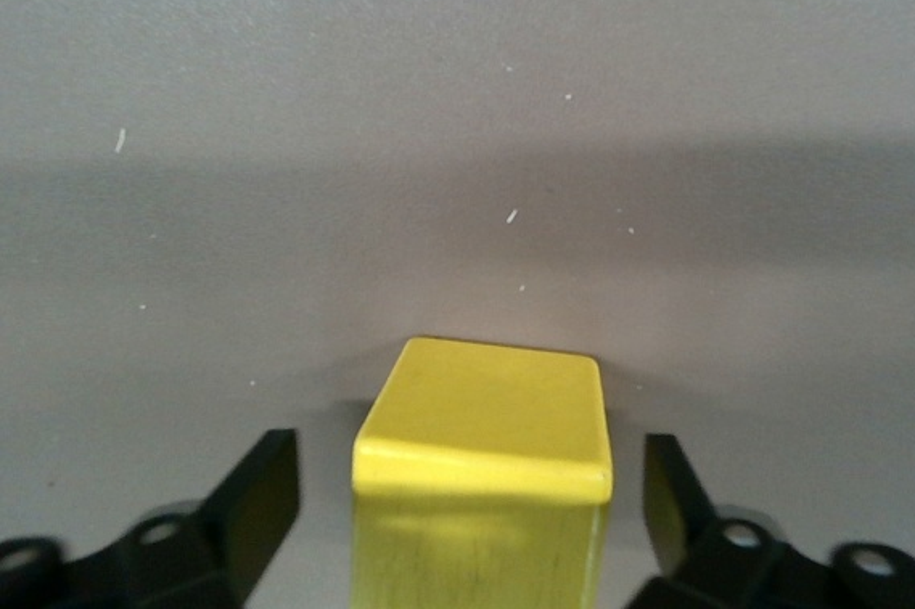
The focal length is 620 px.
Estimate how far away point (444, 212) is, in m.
0.152
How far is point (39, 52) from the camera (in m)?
0.148
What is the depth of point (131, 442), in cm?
17.3
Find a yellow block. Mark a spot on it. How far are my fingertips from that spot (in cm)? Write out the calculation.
Where the fingertips would meet: at (477, 452), depth ≈ 16.4 cm
Yellow block: at (484, 452), depth ≈ 11.8 cm
Forward = object depth - fingertip depth = 11.8 - 16.4 = -4.6 cm
Right of the fingertips ≈ 0.4 cm
Down from the fingertips ≈ -1.7 cm
Straight-line distance = √(forward² + right² + down²) = √((-4.6)² + 0.4² + (-1.7)²) = 4.9 cm
